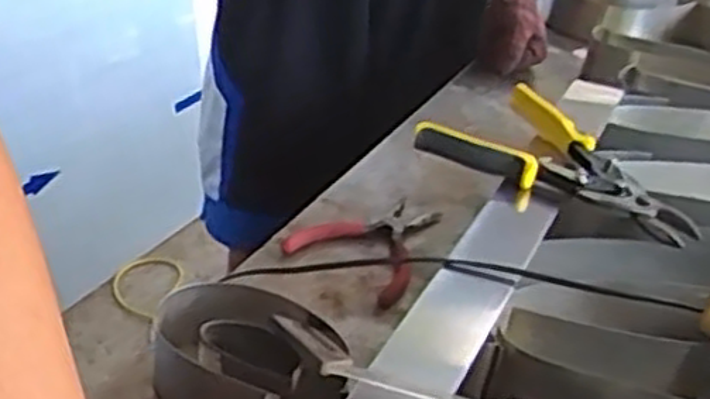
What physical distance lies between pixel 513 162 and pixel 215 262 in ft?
4.686

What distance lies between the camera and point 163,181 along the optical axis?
2086 millimetres

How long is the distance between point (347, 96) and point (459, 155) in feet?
1.166

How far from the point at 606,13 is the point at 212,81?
1.677 feet

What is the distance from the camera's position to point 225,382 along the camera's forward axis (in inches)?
21.60

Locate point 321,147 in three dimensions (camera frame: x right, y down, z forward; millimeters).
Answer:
(-41, -61, 1146)

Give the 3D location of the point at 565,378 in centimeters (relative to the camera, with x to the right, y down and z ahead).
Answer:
(13.4, 11.5, 61.6)

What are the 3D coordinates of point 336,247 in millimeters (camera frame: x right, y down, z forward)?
(-15, 39, 777)

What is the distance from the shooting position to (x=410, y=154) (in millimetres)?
916

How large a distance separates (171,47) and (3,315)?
1813mm

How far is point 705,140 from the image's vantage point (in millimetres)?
955

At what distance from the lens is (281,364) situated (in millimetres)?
567

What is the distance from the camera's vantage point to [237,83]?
3.800 ft

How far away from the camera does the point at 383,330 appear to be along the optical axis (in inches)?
26.25

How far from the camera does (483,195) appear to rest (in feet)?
2.858

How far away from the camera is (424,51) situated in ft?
3.693
